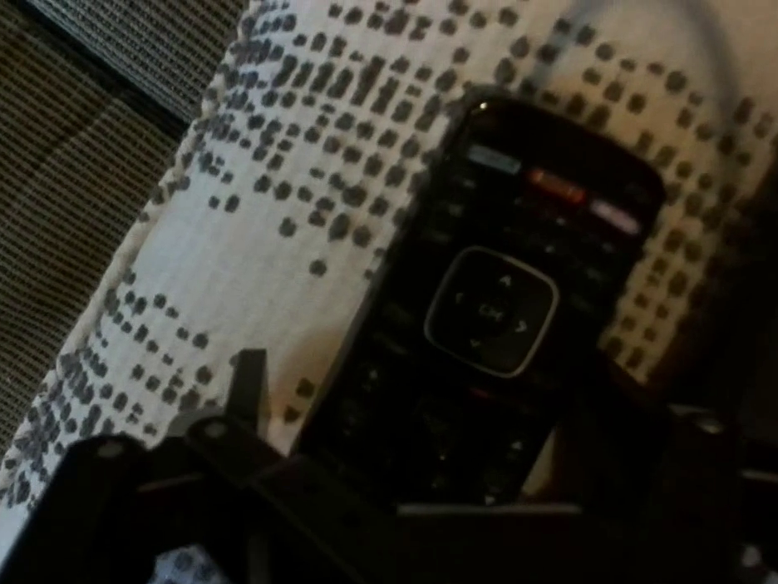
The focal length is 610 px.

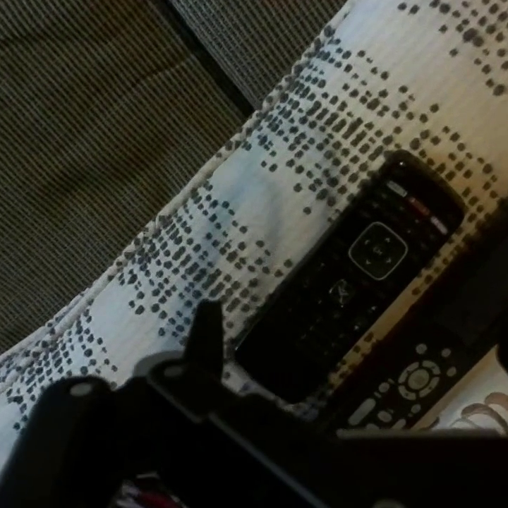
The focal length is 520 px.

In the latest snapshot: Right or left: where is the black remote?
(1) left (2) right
2
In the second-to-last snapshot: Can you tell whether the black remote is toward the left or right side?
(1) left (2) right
2
